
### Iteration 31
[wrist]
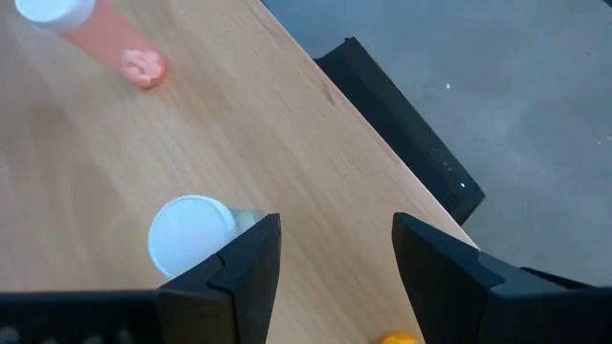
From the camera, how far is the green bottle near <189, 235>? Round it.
approximately 9 cm

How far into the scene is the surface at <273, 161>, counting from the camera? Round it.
approximately 16 cm

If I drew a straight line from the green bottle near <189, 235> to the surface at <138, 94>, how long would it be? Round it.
approximately 12 cm


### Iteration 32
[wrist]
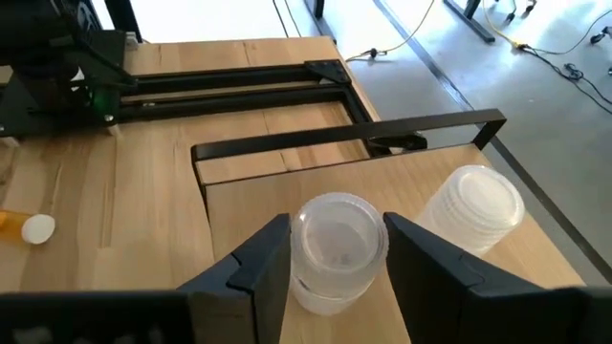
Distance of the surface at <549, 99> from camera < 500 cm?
yes

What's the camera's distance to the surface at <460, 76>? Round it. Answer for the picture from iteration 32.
approximately 211 cm


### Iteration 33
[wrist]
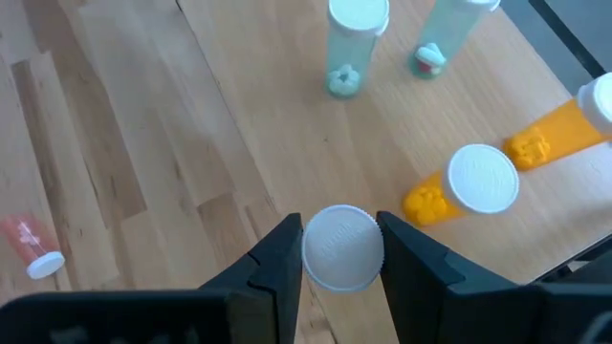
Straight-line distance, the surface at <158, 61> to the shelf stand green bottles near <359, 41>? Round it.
approximately 31 cm


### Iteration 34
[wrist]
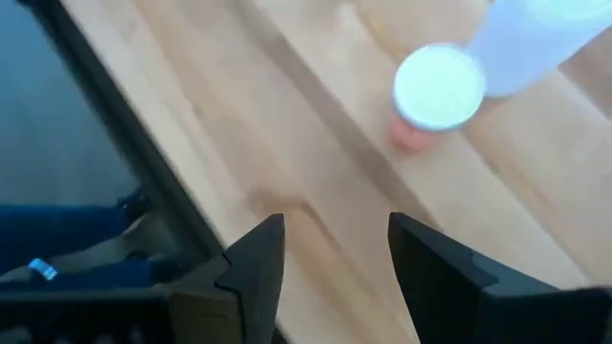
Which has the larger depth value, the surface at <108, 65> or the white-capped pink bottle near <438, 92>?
the surface at <108, 65>


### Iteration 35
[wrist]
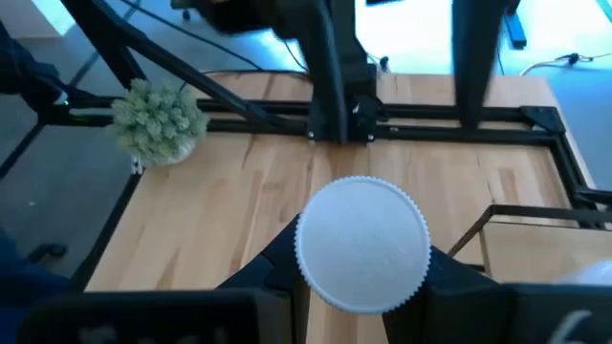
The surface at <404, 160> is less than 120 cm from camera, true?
yes

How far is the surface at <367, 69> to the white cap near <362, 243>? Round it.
approximately 45 cm


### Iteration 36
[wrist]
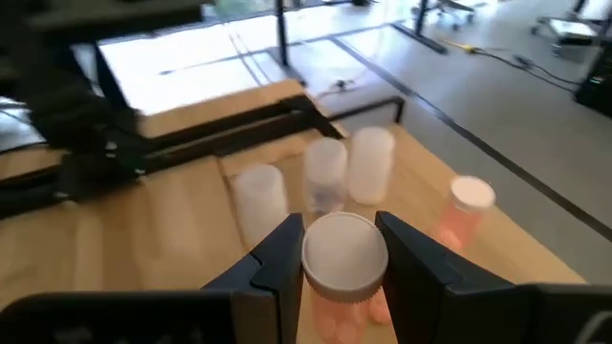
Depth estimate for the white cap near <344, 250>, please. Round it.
approximately 9 cm

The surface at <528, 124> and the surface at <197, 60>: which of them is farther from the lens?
the surface at <197, 60>

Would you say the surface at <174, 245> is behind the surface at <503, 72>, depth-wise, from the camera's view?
no

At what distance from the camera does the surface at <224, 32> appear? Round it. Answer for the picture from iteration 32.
approximately 209 cm

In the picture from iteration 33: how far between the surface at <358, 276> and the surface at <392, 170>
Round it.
approximately 10 cm

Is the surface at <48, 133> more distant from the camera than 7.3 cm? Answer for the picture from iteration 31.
yes

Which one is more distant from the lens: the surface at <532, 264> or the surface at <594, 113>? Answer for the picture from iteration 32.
the surface at <594, 113>

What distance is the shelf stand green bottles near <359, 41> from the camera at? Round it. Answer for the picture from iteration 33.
approximately 13 cm

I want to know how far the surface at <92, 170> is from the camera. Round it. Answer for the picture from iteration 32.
approximately 35 cm

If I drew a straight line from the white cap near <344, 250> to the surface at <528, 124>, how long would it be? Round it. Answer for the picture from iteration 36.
approximately 235 cm

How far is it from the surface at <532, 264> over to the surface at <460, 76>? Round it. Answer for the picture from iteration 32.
approximately 224 cm

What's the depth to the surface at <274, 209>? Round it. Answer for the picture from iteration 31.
approximately 16 cm

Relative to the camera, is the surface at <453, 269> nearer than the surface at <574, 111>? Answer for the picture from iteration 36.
yes

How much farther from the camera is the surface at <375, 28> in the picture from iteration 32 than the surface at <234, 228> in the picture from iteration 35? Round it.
191 cm

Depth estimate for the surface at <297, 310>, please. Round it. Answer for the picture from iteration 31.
approximately 15 cm

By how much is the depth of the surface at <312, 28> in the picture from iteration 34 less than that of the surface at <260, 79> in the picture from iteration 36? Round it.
229 cm

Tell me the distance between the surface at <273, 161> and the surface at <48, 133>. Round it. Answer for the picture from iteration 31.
approximately 13 cm

